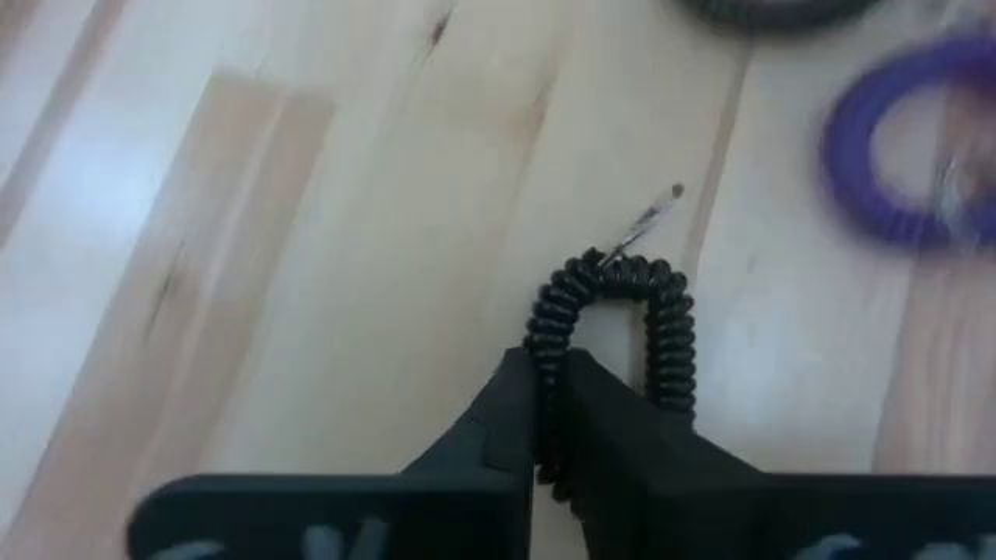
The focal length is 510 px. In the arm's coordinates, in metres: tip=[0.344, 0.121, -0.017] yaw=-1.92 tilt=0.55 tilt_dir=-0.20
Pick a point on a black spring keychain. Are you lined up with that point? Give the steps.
Black spring keychain: at (615, 318)
Going straight down, the gripper lands at: (547, 369)
Gap right in the image ≈ 0.015 m
Gap up in the image ≈ 0.011 m
Image right, in the arm's axes = (cos(yaw), sin(yaw)) = (cos(-1.92), sin(-1.92)) = (-0.342, -0.940)
Image up, in the arm's axes = (-sin(yaw), cos(yaw)) = (0.940, -0.342)
Move = gap right · image right + gap up · image up = 0.015 · (-0.342, -0.940) + 0.011 · (0.940, -0.342) = (0.005, -0.018) m
Target = tip + move = (0.344, 0.121) + (0.005, -0.018) = (0.349, 0.103) m
Length of the move = √(0.005² + (-0.018)²) = 0.019 m
Lined up (within 0.02 m)? 0.019 < 0.02, so yes
